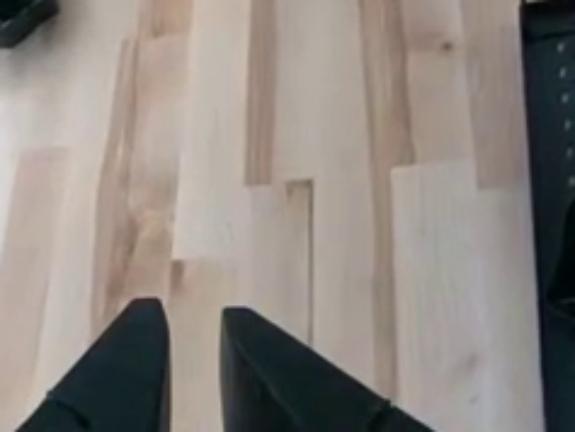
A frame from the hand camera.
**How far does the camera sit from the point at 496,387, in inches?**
15.6 inches

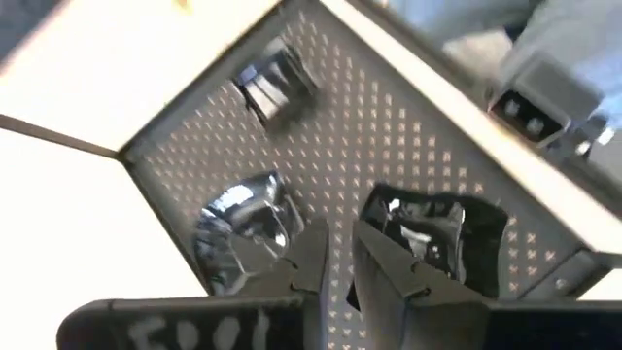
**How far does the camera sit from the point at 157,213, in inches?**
10.9 inches

